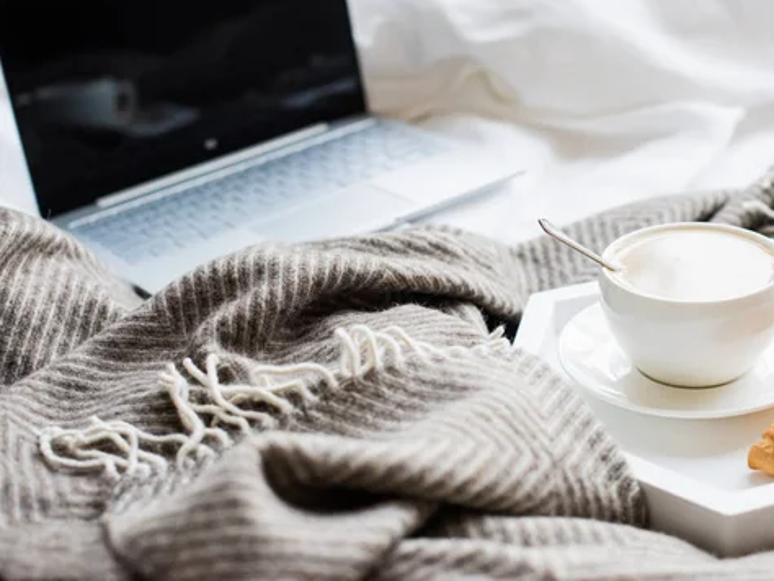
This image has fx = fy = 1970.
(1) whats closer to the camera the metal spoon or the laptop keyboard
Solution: Should be the metal spoon.
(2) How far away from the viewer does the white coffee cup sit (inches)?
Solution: I'd estimate 41.9 in.
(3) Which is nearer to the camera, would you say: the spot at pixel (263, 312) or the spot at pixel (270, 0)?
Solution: The spot at pixel (263, 312) is in front.
